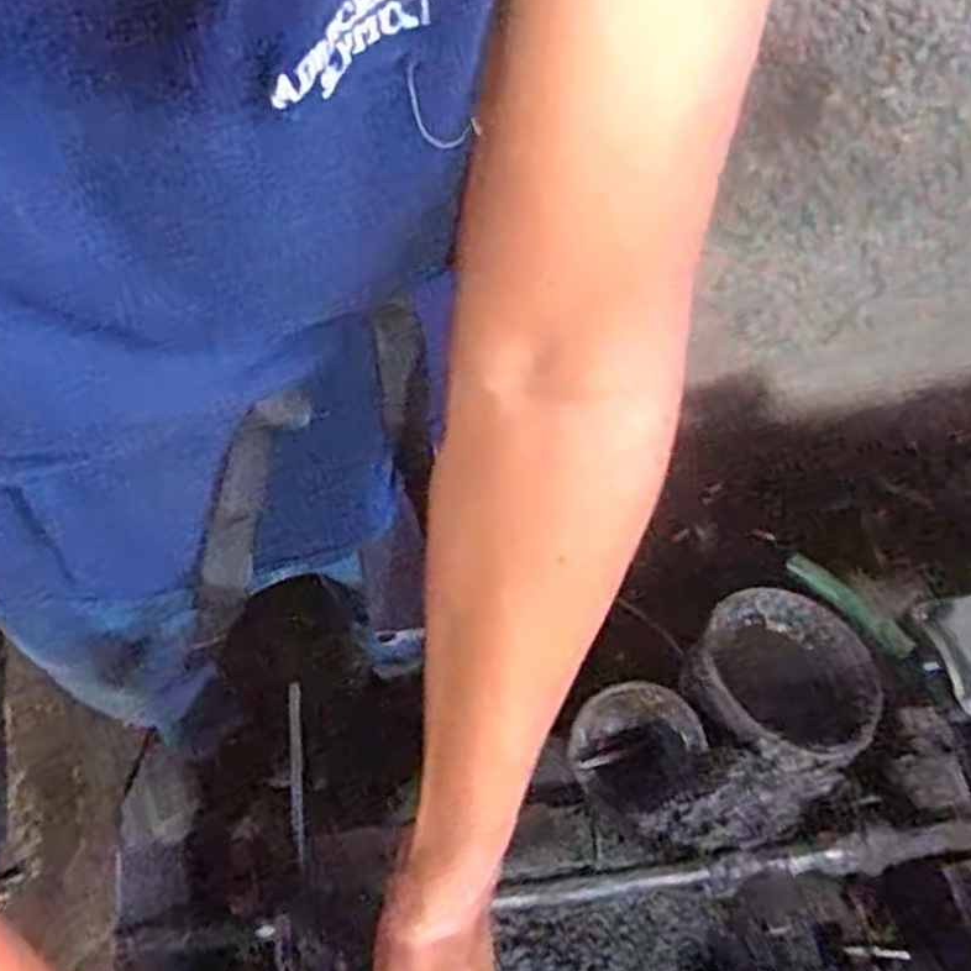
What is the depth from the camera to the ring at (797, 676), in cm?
63.6
